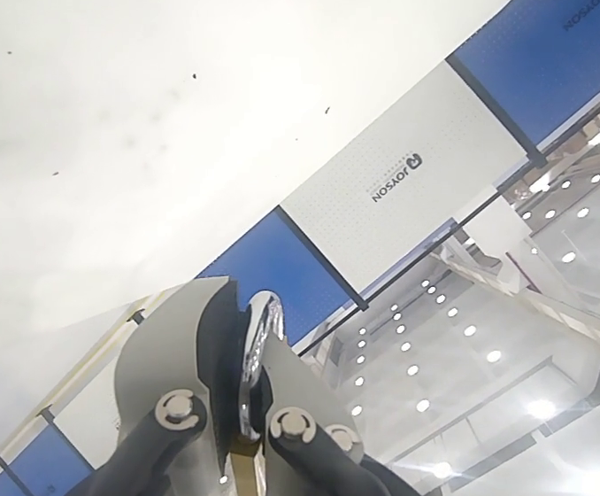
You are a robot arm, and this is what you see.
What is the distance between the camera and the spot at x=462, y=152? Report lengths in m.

That's 3.005m.

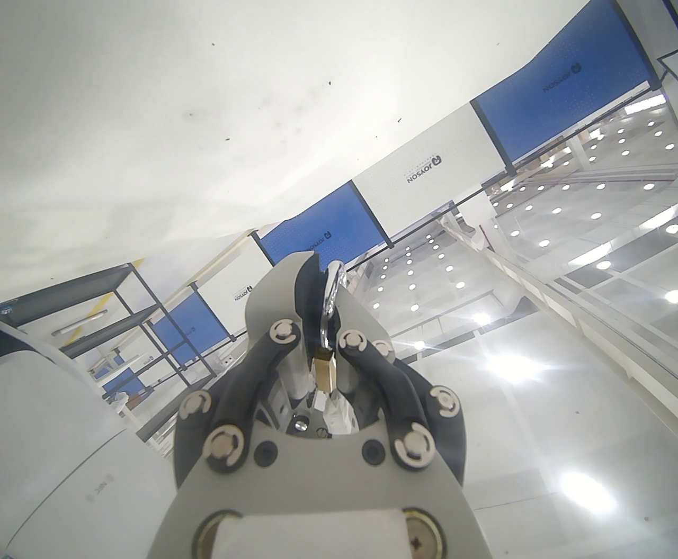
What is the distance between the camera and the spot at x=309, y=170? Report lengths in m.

That's 0.324m.

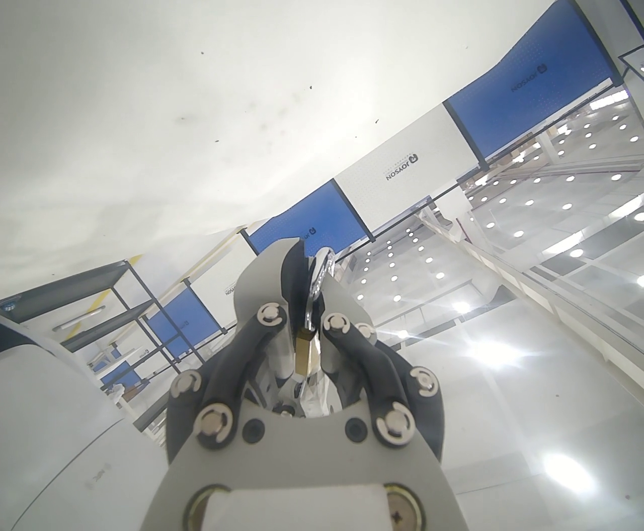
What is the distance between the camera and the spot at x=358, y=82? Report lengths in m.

That's 0.201m.

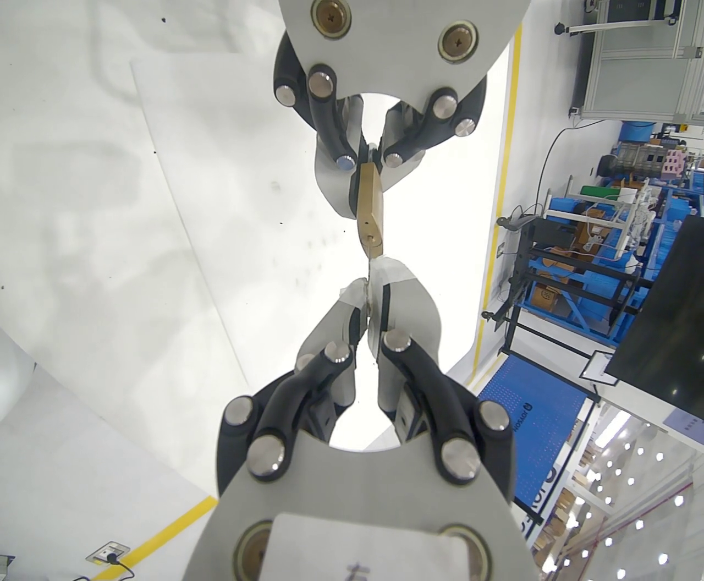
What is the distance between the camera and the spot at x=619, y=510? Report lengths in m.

That's 3.305m.

